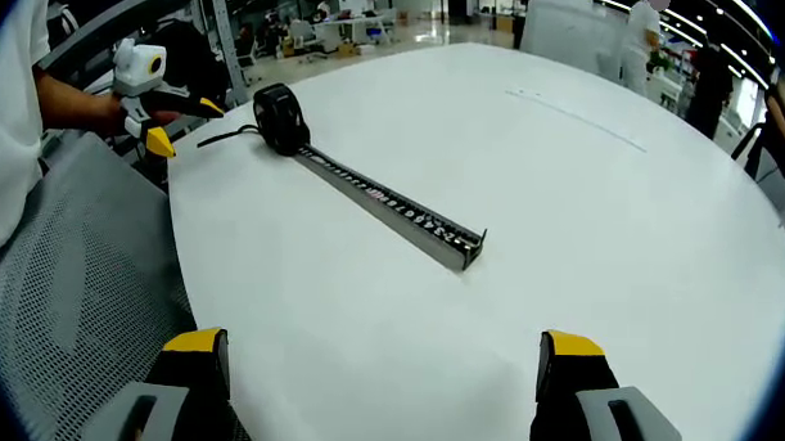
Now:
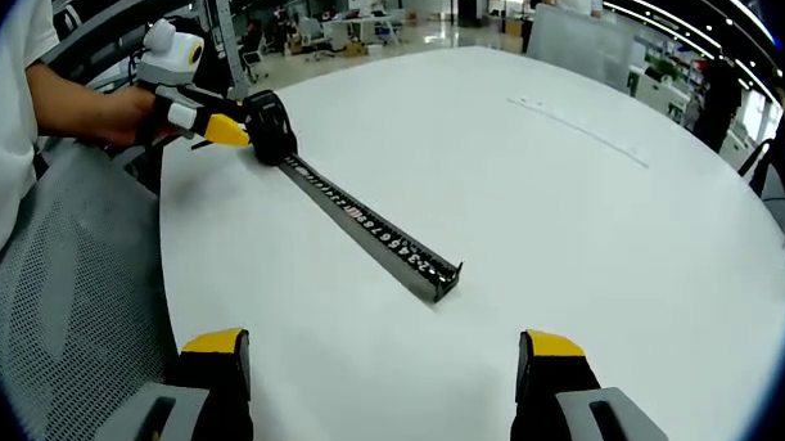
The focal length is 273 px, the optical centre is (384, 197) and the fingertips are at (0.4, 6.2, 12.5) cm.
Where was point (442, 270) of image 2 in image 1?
[468, 239]
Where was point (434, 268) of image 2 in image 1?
[460, 237]
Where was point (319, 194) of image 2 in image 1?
[338, 180]
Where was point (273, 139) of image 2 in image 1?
[287, 131]
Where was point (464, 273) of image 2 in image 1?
[487, 241]
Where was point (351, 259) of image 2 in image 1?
[375, 237]
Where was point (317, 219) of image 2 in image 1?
[339, 203]
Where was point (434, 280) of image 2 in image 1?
[461, 249]
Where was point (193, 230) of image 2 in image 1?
[210, 221]
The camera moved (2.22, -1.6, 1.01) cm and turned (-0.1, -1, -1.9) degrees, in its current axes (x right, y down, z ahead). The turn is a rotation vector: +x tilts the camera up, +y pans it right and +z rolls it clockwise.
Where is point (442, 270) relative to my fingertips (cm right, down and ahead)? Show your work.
Match in image 1: (468, 239)
Lens distortion: small
Without the rotation = (468, 239) rotated by (0.1, 1, 1.9) degrees = (472, 242)
Shift in x = 472 − 442 = 30 px
Pixels from centre = 472 − 384 = 88 px
Depth = (focal length × move right − pixels from centre × move ahead) ÷ shift = (273 × 2.22 − 88 × 1.01) ÷ 30 = (606.06 − 88.88) ÷ 30 = 517.18 ÷ 30 = 17.2 cm
Right of the camera ≈ 3.8 cm
Down from the camera ≈ 4.8 cm
From the fingertips = (right, down, depth) − fingertips = (3.8, 4.8, 17.2) − (0.4, 6.2, 12.5) = (3.4, -1.4, 4.7) cm
Would closing now pinch that exact spot? no
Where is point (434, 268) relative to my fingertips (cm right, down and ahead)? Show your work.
Match in image 1: (460, 237)
Lens distortion: small
Without the rotation = (460, 237) rotated by (0.1, 1, 1.9) degrees = (464, 239)
Shift in x = 464 − 434 = 30 px
Pixels from centre = 464 − 384 = 80 px
Depth = (focal length × move right − pixels from centre × move ahead) ÷ shift = (273 × 2.22 − 80 × 1.01) ÷ 30 = (606.06 − 80.8) ÷ 30 = 525.26 ÷ 30 = 17.5 cm
Right of the camera ≈ 3.3 cm
Down from the camera ≈ 4.7 cm
From the fingertips = (right, down, depth) − fingertips = (3.3, 4.7, 17.5) − (0.4, 6.2, 12.5) = (2.9, -1.5, 5.0) cm
Would closing now pinch that exact spot? no
